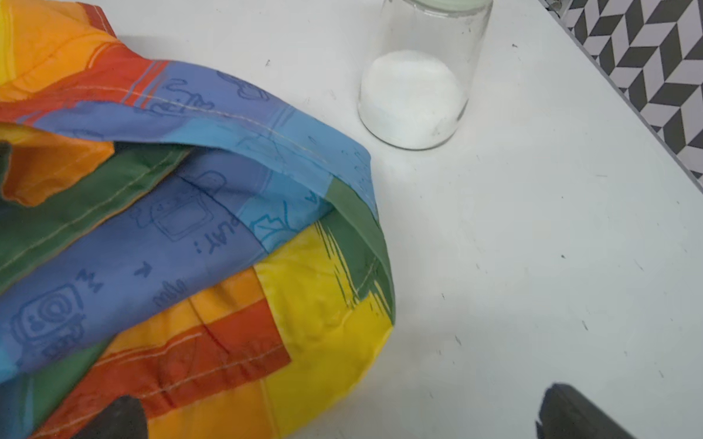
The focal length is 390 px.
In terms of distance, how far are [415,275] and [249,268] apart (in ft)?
0.274

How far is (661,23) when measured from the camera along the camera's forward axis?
0.348m

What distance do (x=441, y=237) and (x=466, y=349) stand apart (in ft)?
0.190

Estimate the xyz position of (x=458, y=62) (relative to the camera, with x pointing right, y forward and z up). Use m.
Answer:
(0.058, 0.211, 0.080)

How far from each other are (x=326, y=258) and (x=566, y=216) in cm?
14.9

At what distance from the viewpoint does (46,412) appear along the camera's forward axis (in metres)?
0.133

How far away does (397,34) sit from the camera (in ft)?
0.674

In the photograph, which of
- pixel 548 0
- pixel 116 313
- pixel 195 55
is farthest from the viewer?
pixel 548 0

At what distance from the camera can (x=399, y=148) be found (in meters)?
0.257

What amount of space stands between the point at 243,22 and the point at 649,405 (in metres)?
0.367

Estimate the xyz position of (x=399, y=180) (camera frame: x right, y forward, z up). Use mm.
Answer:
(29, 241, 23)

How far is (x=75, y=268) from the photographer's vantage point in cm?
14.2

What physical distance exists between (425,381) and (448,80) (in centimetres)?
14.5

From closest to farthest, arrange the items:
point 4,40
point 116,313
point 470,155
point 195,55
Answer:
1. point 116,313
2. point 4,40
3. point 470,155
4. point 195,55

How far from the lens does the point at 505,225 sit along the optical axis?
230 millimetres

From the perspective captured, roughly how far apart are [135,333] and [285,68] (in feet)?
0.700

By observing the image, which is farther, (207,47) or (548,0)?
(548,0)

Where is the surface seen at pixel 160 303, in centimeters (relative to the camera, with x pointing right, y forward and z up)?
(-7.7, 15.3, -3.2)

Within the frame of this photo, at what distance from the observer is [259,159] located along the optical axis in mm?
145

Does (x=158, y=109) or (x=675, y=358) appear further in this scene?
(x=675, y=358)

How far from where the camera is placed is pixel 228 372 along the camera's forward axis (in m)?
0.154

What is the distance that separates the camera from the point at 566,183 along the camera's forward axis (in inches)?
10.09

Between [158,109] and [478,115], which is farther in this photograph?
[478,115]
